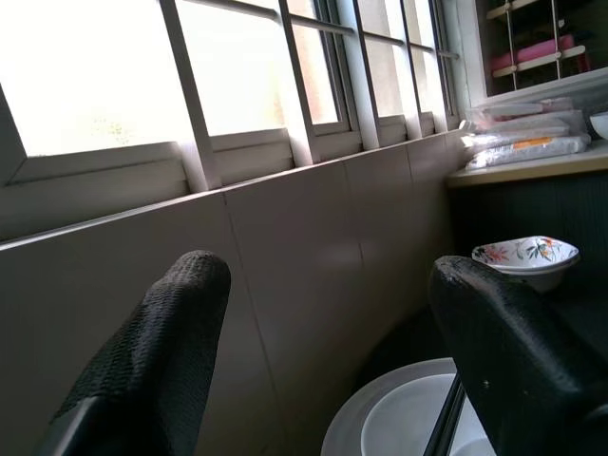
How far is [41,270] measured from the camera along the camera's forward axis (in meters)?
0.223

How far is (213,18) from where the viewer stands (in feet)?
1.446

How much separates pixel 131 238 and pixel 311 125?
1.057 ft

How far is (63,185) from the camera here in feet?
1.000

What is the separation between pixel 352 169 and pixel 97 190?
29.6cm

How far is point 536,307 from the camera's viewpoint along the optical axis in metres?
0.068

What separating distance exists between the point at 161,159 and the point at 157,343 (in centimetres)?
34.6

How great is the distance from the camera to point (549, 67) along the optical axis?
1019 millimetres

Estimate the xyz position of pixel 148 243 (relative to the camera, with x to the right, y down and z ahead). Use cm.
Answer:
(-11.3, 1.2, 27.5)

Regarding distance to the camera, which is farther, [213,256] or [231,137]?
[231,137]

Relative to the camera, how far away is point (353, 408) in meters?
0.343

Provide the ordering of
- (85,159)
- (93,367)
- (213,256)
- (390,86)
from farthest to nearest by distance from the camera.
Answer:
(390,86)
(85,159)
(213,256)
(93,367)

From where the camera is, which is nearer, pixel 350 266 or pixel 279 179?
pixel 279 179

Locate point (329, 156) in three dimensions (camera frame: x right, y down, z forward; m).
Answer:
(0.035, -0.111, 0.603)

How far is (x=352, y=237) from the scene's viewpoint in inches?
19.23

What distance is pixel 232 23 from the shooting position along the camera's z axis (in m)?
0.464

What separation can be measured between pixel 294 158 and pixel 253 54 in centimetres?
14.4

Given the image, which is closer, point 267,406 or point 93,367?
point 93,367

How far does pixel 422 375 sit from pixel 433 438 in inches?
4.38

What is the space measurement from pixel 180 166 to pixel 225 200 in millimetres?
91

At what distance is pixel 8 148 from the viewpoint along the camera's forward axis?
0.919 feet

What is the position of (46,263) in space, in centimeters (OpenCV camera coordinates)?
(-15.3, 2.1, 22.5)

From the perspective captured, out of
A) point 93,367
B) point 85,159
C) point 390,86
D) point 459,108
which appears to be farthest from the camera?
point 459,108
